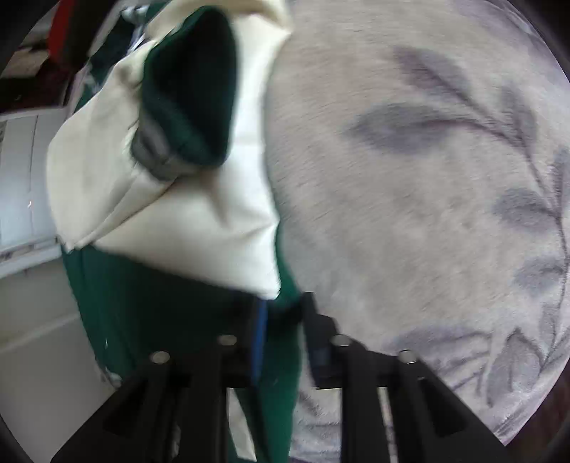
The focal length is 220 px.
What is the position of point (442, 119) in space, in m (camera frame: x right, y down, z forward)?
(0.067, -0.051, 0.062)

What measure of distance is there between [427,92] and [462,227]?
59 mm

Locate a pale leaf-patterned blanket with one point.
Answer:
(428, 178)

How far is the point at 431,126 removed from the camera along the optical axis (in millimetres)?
64

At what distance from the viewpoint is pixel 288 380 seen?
0.346 feet

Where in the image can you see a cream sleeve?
(178,228)

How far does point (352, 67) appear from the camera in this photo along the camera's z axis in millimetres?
71

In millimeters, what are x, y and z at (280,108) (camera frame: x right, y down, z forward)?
(0, -63, 89)

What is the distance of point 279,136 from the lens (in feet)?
0.301

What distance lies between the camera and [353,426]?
37 millimetres

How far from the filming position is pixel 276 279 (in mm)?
105

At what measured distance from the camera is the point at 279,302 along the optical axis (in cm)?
10.5

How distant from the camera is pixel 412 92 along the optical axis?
6.4 cm

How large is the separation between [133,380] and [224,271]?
6.9 cm
